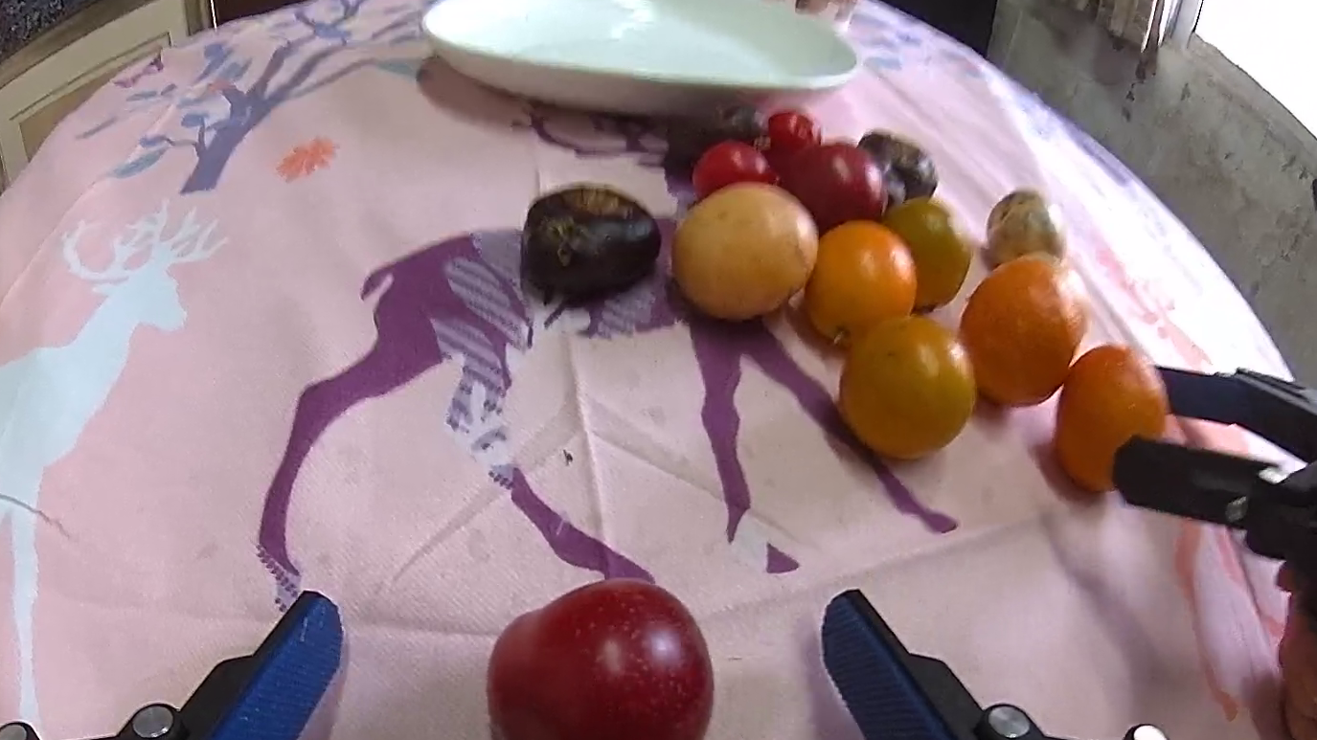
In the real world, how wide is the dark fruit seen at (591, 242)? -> approx. 4.2 cm
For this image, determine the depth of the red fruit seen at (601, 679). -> approx. 8.0 cm
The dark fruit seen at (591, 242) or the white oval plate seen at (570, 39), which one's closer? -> the dark fruit
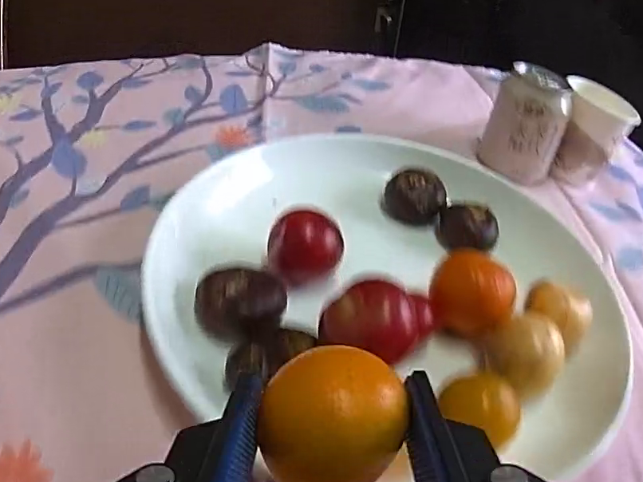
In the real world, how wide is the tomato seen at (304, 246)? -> approx. 3.9 cm
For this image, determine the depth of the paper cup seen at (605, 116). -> approx. 35.1 cm
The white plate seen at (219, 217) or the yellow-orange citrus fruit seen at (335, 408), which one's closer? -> the yellow-orange citrus fruit
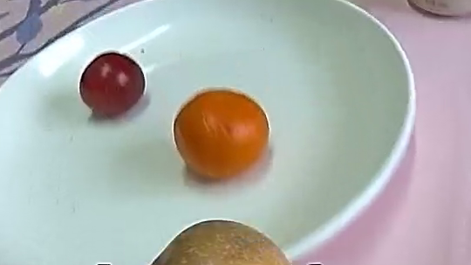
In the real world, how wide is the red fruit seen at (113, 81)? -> approx. 3.9 cm
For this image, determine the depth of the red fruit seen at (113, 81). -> approx. 31.7 cm
